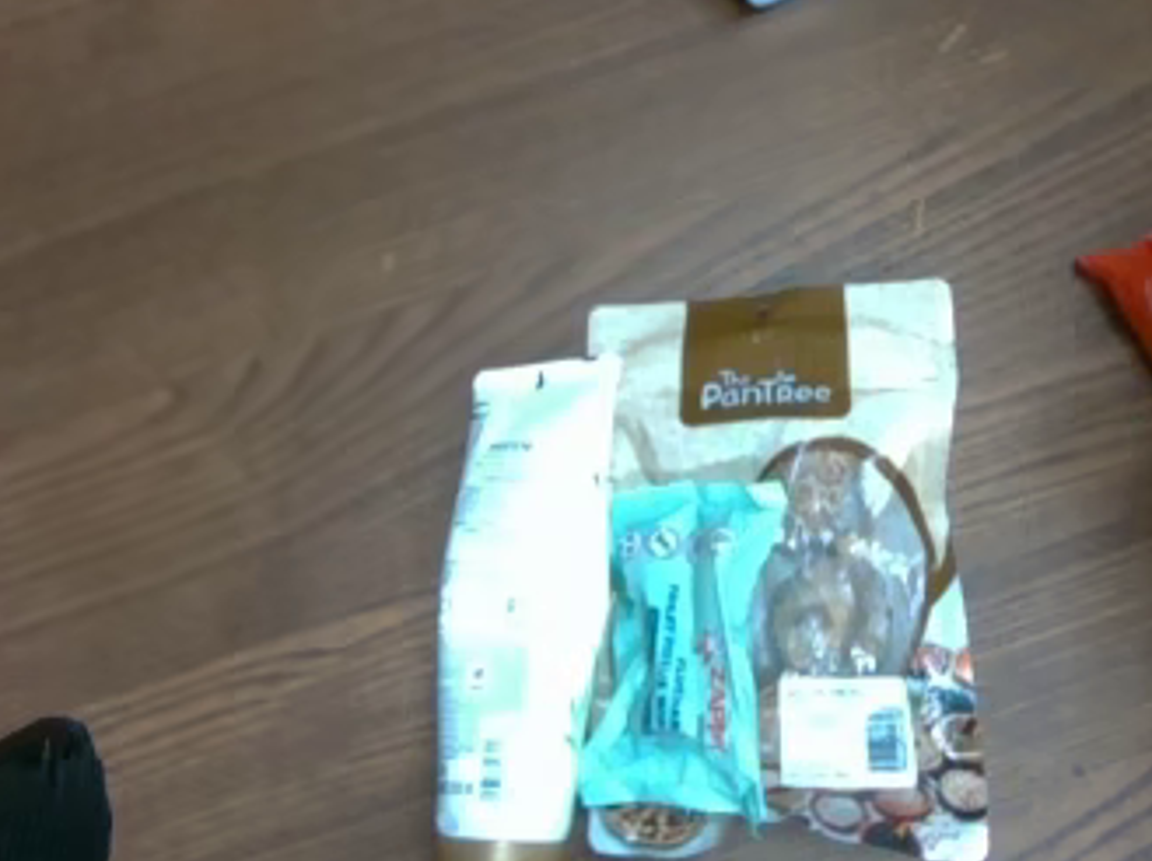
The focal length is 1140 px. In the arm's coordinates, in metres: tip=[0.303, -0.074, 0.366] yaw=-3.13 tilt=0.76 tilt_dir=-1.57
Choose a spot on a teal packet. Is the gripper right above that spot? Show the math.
Teal packet: at (670, 754)
Going straight down, the gripper lands at: (668, 755)
Gap right in the picture ≈ 0.001 m
Gap up in the picture ≈ 0.001 m
Picture right, in the arm's axes = (cos(yaw), sin(yaw)) = (cos(-3.13), sin(-3.13)) = (-1.000, -0.012)
Picture up, in the arm's axes = (-sin(yaw), cos(yaw)) = (0.012, -1.000)
Move = gap right · picture right + gap up · picture up = 0.001 · (-1.000, -0.012) + 0.001 · (0.012, -1.000) = (-0.001, -0.001) m
Target = tip + move = (0.303, -0.074) + (-0.001, -0.001) = (0.302, -0.075) m
Length of the move = √((-0.001)² + (-0.001)²) = 0.001 m
Lined up (within 0.02 m)? 0.001 < 0.02, so yes
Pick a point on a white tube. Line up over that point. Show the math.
White tube: at (523, 572)
Going straight down, the gripper lands at: (668, 755)
Gap right in the picture ≈ -0.057 m
Gap up in the picture ≈ 0.069 m
Picture right, in the arm's axes = (cos(yaw), sin(yaw)) = (cos(-3.13), sin(-3.13)) = (-1.000, -0.012)
Picture up, in the arm's axes = (-sin(yaw), cos(yaw)) = (0.012, -1.000)
Move = gap right · picture right + gap up · picture up = -0.057 · (-1.000, -0.012) + 0.069 · (0.012, -1.000) = (0.058, -0.068) m
Target = tip + move = (0.303, -0.074) + (0.058, -0.068) = (0.361, -0.142) m
Length of the move = √(0.058² + (-0.068)²) = 0.089 m
Lined up to begin with (within 0.02 m)? 0.089 ≥ 0.02, so no
